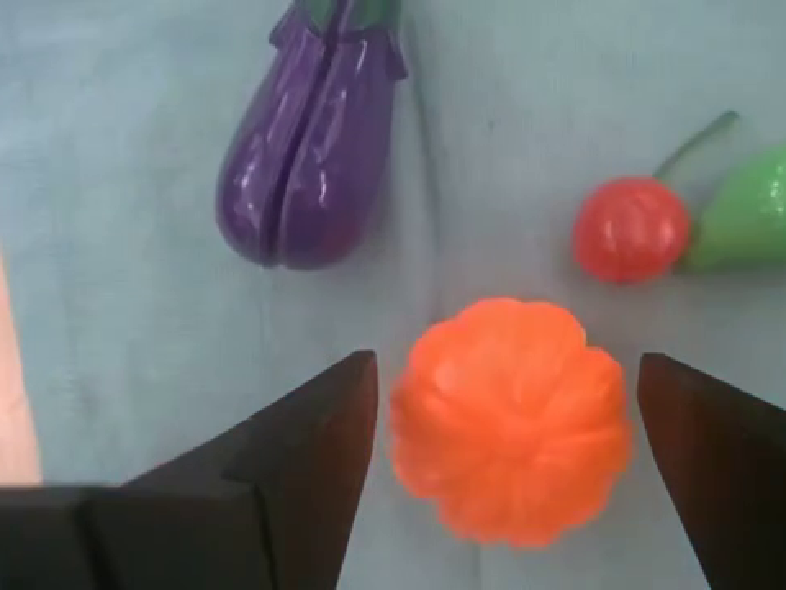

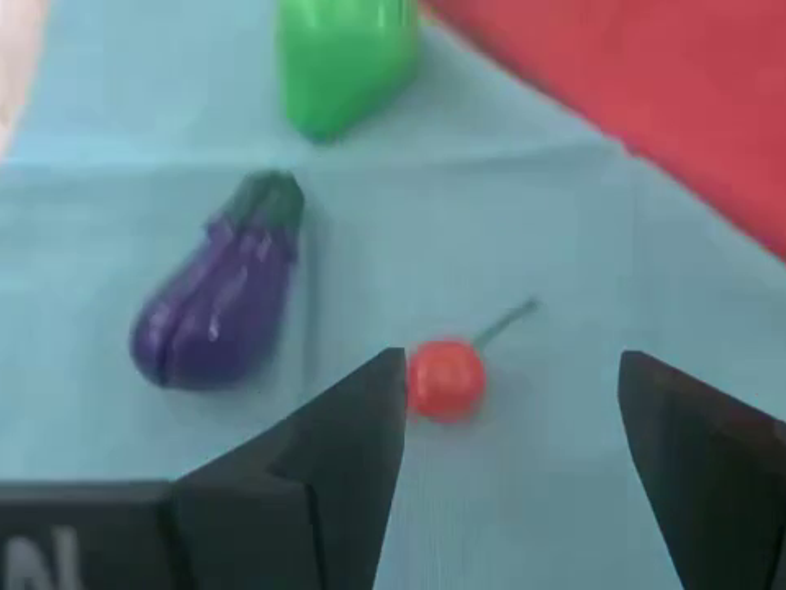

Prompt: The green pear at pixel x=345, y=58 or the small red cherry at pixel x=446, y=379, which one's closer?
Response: the small red cherry

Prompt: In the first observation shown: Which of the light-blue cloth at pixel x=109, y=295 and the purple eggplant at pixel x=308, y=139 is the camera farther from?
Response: the light-blue cloth

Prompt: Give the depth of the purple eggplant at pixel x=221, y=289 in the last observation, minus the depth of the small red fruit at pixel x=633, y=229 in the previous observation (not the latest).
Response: 1.5 inches

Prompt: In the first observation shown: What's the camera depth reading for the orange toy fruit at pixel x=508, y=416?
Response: ~3.8 inches

